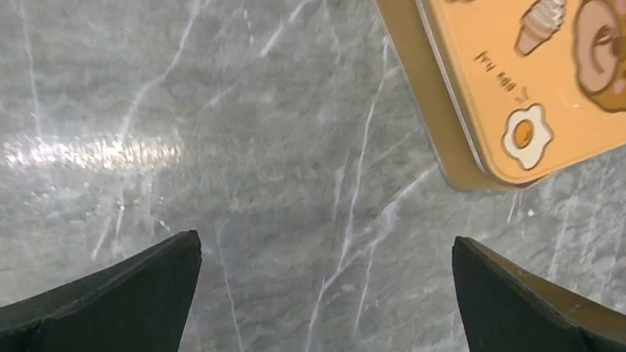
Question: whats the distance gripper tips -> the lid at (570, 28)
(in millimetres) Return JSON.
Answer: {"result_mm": 200}

